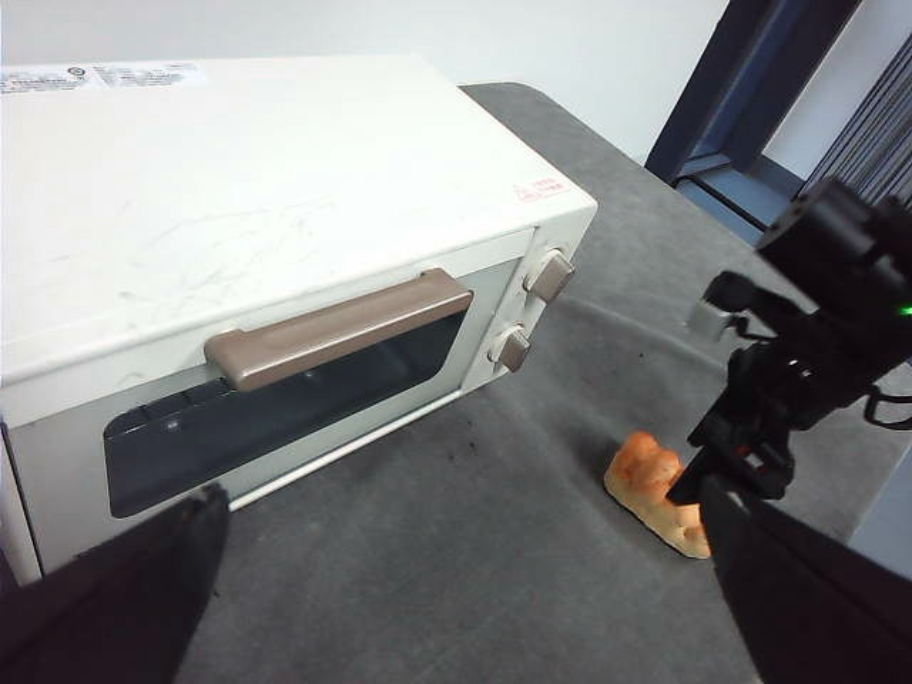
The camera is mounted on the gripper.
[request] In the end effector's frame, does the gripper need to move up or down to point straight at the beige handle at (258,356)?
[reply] down
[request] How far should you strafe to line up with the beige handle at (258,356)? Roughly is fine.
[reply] left: 9 cm
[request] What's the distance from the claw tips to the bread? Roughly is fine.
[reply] 42 cm
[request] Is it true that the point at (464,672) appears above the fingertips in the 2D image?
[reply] no
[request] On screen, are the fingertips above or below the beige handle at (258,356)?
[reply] below
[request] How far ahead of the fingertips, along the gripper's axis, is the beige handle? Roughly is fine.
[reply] 15 cm
